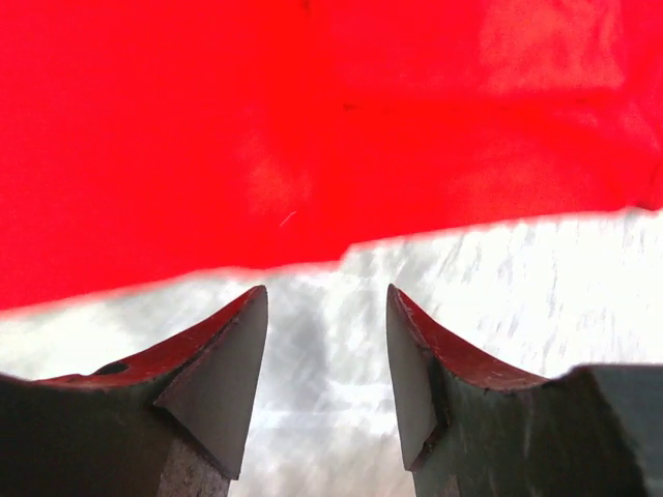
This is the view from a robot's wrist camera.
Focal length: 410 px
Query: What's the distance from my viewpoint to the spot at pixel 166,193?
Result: 192 millimeters.
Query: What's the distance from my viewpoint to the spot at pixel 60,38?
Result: 163 millimeters.
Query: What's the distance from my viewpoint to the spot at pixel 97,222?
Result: 186 millimeters.
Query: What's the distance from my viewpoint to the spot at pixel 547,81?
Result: 213 millimeters.
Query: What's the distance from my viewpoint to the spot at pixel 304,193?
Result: 216 millimeters.
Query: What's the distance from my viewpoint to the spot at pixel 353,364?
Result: 262 millimeters.
